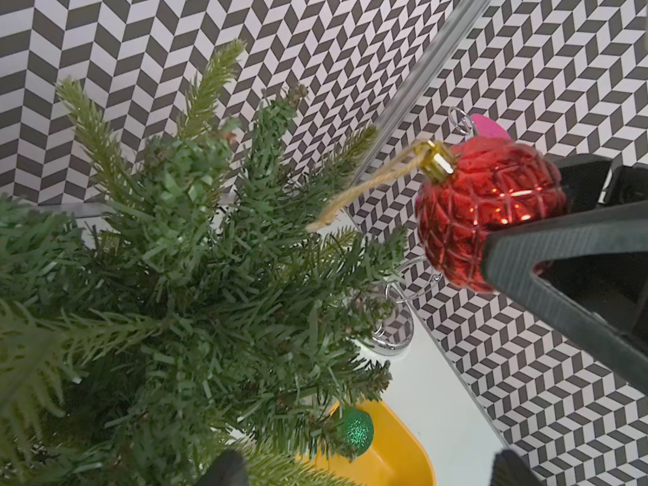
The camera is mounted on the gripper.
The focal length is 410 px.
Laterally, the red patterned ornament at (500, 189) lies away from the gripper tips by 5.2 centimeters to the right.
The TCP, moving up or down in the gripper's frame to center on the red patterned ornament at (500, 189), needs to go 3.6 centimeters up.
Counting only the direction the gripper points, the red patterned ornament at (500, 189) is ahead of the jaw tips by 6.6 centimeters.
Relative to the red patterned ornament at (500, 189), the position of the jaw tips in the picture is lower.
